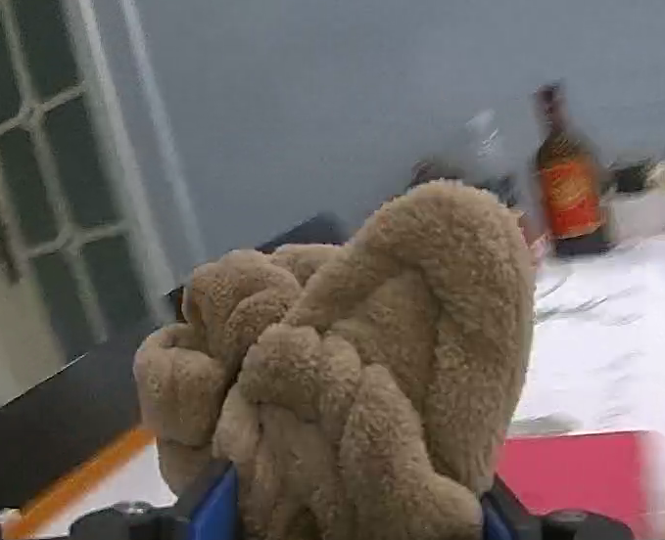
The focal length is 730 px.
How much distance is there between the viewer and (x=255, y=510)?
126 millimetres

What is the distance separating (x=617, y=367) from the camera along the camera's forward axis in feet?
2.129

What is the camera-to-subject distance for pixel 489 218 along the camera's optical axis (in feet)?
0.389

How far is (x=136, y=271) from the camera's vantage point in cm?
178.5

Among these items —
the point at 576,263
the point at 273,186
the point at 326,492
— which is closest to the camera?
the point at 326,492

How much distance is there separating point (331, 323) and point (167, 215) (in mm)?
1453

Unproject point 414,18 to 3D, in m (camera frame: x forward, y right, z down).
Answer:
(1.201, 0.138, -0.433)

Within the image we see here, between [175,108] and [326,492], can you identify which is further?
[175,108]

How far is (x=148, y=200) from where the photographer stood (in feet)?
5.074

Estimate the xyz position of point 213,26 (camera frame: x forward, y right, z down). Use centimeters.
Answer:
(136.2, -23.3, -47.4)

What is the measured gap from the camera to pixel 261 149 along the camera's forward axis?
4.598 feet

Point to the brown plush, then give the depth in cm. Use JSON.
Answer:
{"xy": [364, 390], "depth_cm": 12.1}

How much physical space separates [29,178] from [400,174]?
111.2cm

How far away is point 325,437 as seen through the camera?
12.5cm

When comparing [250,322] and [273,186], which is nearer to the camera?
[250,322]

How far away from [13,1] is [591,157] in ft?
4.959

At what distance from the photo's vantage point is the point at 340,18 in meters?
1.254

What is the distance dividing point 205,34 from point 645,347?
104.6cm
